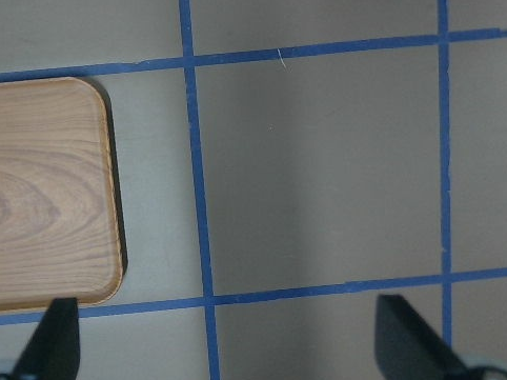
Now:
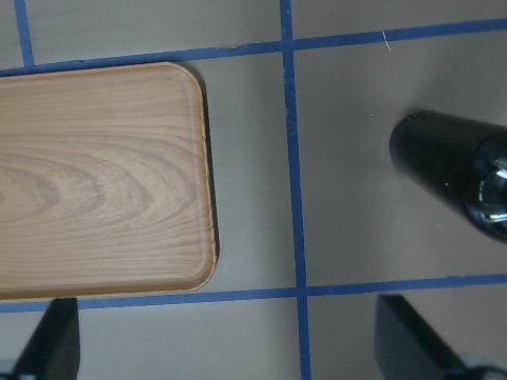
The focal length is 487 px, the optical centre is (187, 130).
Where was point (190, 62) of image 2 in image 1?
[95, 77]
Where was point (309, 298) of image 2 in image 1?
[217, 307]
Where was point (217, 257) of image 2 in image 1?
[124, 269]
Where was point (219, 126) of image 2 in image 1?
[124, 140]
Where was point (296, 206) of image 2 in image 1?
[201, 217]
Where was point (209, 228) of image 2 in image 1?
[116, 241]
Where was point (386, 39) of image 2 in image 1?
[281, 56]
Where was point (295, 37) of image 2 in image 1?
[195, 53]
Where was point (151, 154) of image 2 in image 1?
[57, 168]
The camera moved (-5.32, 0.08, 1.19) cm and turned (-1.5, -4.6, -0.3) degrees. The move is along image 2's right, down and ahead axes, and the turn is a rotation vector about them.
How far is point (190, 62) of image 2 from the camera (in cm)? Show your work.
Same point in image 1: (95, 77)
Lens distortion: small
With the camera's turn undone = (95, 77) rotated by (1.5, 4.6, 0.3) degrees = (135, 64)
Parallax in x = 135 - 190 = -55 px
Pixels from centre = 135 - 187 = -52 px
Depth = (focal length * move right - pixels from centre * move ahead) / parallax = (487 * (-5.32) - (-52) * 1.19) / (-55) = (-2590.84 - (-61.88)) / (-55) = -2528.96 / (-55) = 46.0 cm
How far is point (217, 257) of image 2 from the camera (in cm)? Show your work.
Same point in image 1: (124, 269)
Lens distortion: small
With the camera's turn undone = (124, 269) rotated by (1.5, 4.6, 0.3) degrees = (163, 254)
Parallax in x = 163 - 217 = -54 px
Pixels from centre = 163 - 187 = -24 px
Depth = (focal length * move right - pixels from centre * move ahead) / parallax = (487 * (-5.32) - (-24) * 1.19) / (-54) = (-2590.84 - (-28.56)) / (-54) = -2562.28 / (-54) = 47.4 cm
